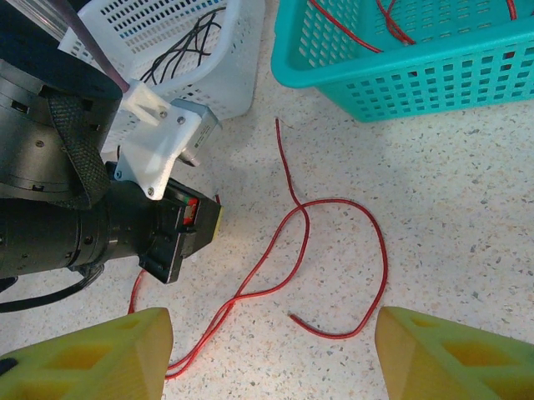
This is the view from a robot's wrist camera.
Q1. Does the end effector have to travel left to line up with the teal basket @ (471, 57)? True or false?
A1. false

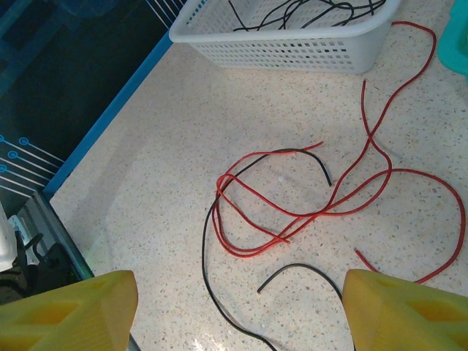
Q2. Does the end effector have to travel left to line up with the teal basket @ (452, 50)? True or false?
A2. false

